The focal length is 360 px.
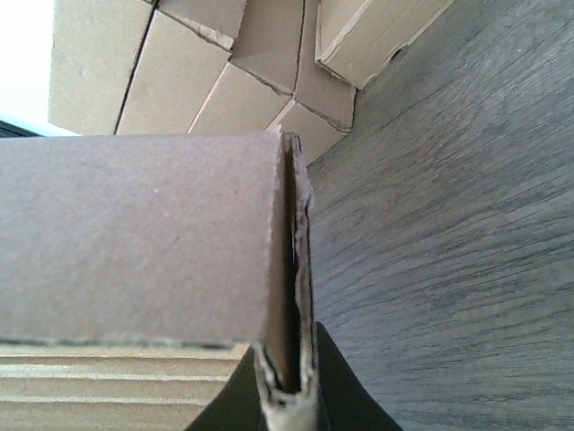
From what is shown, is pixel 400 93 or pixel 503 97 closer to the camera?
pixel 503 97

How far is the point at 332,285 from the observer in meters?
0.276

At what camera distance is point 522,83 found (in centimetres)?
18.8

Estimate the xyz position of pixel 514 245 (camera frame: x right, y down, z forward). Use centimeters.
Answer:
(10.6, 1.4, 16.5)

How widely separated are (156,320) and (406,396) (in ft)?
0.522

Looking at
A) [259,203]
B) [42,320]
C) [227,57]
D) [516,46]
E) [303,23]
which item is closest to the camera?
[42,320]

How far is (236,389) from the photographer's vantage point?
61 mm

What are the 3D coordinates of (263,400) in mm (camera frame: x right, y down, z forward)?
(-4, 32, 62)

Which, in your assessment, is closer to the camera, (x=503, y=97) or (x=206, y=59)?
(x=503, y=97)

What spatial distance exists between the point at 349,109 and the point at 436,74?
9.5 centimetres

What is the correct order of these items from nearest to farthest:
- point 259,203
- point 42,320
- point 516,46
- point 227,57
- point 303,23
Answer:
point 42,320
point 259,203
point 516,46
point 227,57
point 303,23

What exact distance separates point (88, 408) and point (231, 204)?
94 mm

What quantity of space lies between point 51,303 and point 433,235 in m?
0.188

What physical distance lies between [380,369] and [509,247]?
10.0 cm

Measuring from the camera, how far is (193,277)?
0.088 m

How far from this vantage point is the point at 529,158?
17.2 cm

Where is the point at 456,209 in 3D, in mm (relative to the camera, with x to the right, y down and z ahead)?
(95, -3, 199)

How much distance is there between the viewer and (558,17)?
183 mm

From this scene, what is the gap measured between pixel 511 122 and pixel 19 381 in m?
0.243

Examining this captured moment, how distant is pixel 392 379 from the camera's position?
0.199 m

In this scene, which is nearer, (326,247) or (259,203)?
(259,203)

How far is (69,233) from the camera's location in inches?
4.08

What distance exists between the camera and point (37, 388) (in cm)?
12.1
